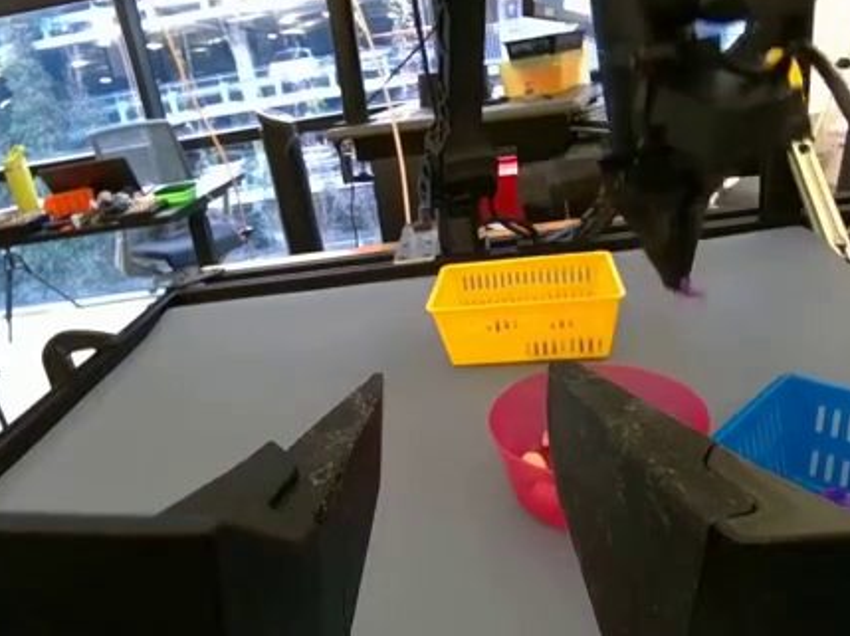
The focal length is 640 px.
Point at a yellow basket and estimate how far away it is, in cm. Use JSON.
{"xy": [520, 310], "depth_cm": 50.5}
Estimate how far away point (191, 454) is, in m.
0.48
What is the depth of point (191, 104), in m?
3.50
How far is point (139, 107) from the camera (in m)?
3.50
